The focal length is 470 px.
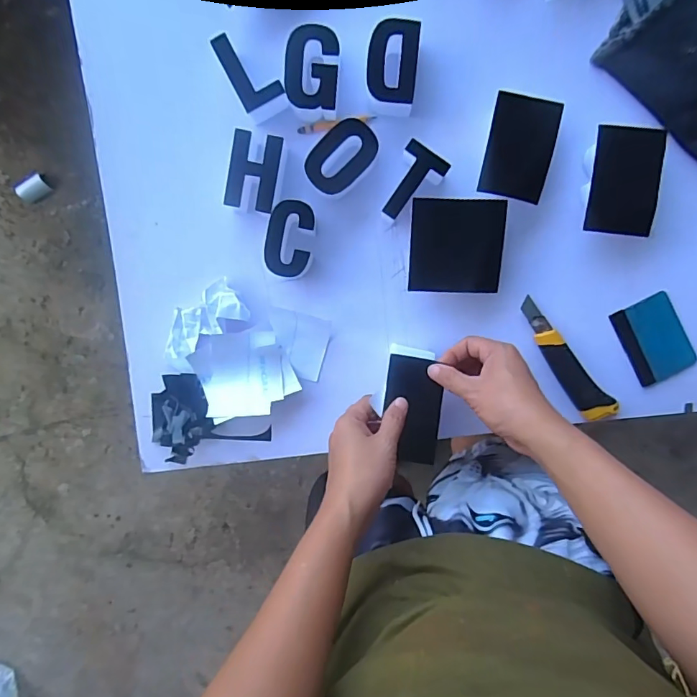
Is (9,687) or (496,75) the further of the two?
(9,687)

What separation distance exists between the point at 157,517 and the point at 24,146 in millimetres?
1102

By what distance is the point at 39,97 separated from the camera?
1.25 m

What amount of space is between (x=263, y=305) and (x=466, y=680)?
420mm

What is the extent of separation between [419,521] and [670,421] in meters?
1.08

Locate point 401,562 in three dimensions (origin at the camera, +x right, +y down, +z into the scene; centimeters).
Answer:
(5.3, 21.4, 47.5)

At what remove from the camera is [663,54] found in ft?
1.68

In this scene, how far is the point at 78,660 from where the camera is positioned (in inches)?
56.02

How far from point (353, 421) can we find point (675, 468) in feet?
4.02

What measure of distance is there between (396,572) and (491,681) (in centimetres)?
18.8

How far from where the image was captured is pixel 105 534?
53.97 inches

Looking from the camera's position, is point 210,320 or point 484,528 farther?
point 210,320

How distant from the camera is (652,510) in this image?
1.131 feet

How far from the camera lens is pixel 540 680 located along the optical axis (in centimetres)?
27.8

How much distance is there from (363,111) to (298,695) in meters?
0.57

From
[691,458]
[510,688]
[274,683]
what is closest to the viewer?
[510,688]

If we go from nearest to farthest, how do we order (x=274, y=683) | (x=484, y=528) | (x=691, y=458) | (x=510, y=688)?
(x=510, y=688)
(x=274, y=683)
(x=484, y=528)
(x=691, y=458)

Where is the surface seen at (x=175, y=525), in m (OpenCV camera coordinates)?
(-0.504, 0.516, 1.380)

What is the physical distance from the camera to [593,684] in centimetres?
27.3

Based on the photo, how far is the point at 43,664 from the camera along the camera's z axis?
140.7cm

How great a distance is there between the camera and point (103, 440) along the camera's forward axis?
4.436ft

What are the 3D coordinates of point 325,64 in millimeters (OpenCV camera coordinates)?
(-25, -305, 508)

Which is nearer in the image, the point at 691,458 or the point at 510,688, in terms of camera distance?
the point at 510,688
